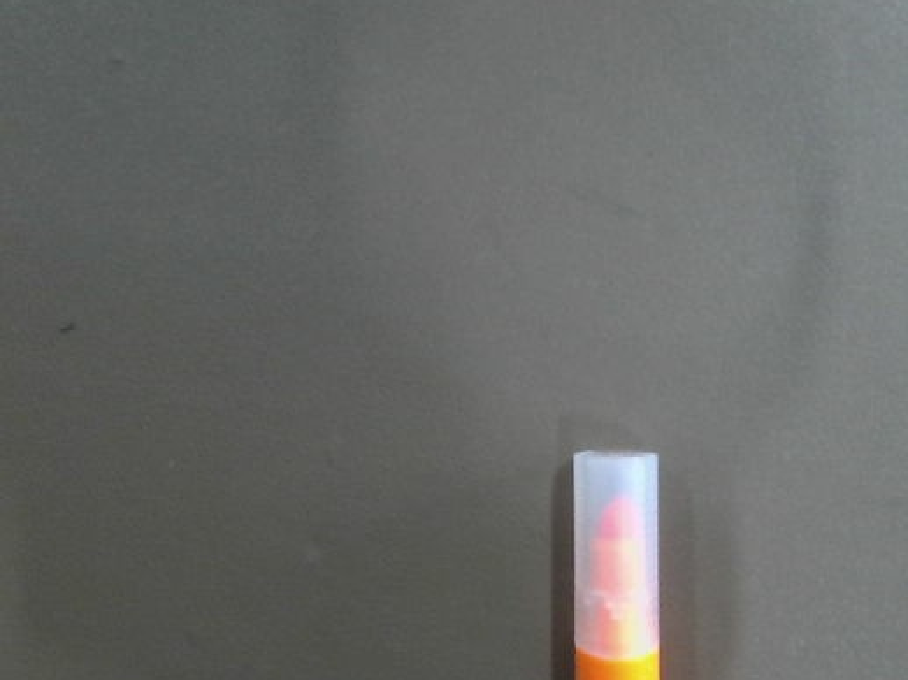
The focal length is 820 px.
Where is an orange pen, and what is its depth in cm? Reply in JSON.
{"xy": [615, 482], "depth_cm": 14.8}
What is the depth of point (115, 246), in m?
0.159
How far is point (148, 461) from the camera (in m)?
0.158
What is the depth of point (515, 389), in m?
0.159
